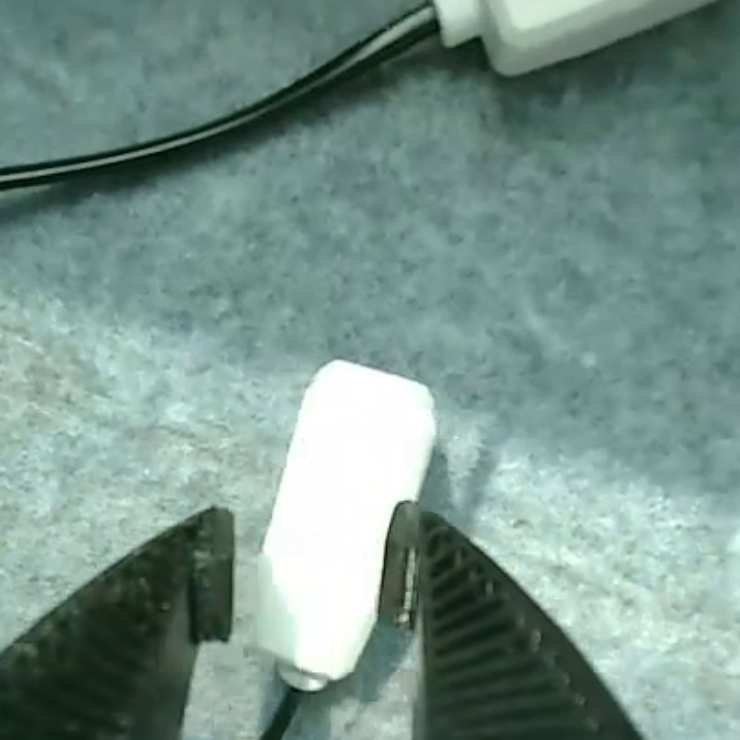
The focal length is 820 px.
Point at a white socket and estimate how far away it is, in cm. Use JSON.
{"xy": [351, 463], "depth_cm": 13.3}
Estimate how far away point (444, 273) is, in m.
0.155
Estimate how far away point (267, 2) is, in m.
0.155
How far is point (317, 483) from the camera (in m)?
0.134
